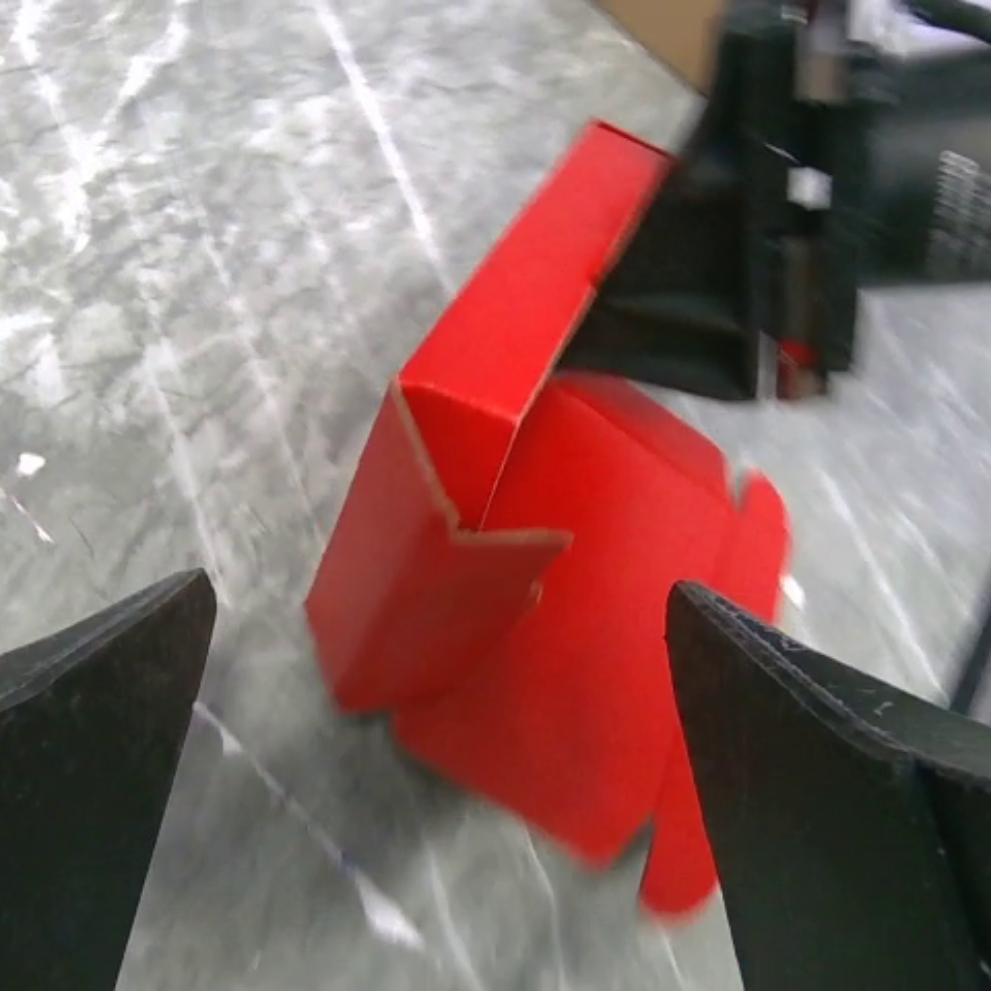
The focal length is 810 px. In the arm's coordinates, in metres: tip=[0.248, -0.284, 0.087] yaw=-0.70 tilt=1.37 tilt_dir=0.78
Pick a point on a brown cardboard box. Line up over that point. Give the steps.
Brown cardboard box: at (680, 29)
Spot straight below the gripper: (427, 604)
Offset right in the picture ≈ 0.126 m
Offset up in the picture ≈ 0.306 m
Picture right, in the arm's axes = (cos(yaw), sin(yaw)) = (cos(-0.70), sin(-0.70)) = (0.765, -0.644)
Picture up, in the arm's axes = (-sin(yaw), cos(yaw)) = (0.644, 0.765)
Move = offset right × picture right + offset up × picture up = 0.126 × (0.765, -0.644) + 0.306 × (0.644, 0.765) = (0.293, 0.153) m
New position = tip + move = (0.248, -0.284) + (0.293, 0.153) = (0.541, -0.131) m
Length of the move = √(0.293² + 0.153²) = 0.331 m
Lined up to begin with (within 0.02 m)? 0.331 ≥ 0.02, so no
